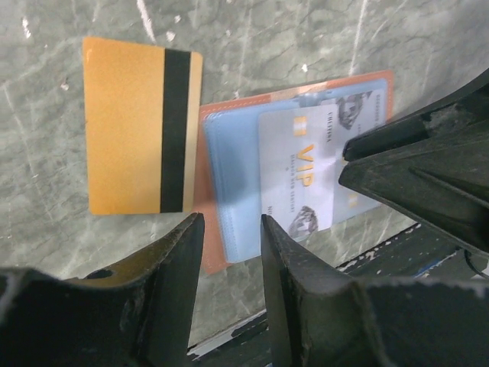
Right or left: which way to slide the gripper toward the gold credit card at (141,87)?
left
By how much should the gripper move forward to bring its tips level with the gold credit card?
~4.7 centimetres
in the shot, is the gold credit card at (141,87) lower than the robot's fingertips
no
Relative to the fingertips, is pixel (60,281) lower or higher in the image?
lower
